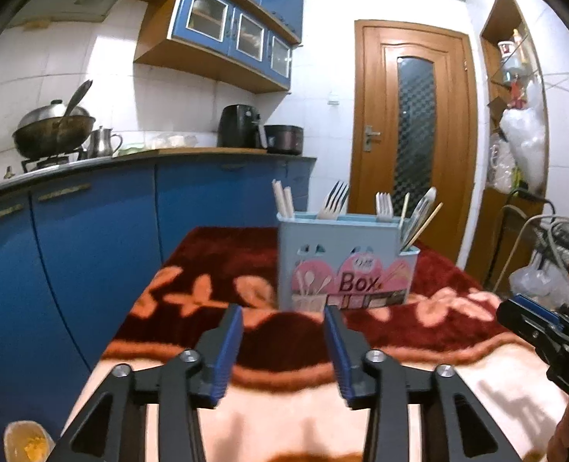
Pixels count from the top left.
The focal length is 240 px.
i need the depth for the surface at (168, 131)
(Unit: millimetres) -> About 1109 millimetres
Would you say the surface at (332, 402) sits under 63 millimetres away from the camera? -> Nope
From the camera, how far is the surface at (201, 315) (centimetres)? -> About 24.9 centimetres
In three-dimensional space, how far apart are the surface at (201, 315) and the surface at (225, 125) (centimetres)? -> About 122.2 centimetres
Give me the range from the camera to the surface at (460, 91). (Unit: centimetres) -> About 104.2 centimetres
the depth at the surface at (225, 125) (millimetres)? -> About 1228 millimetres
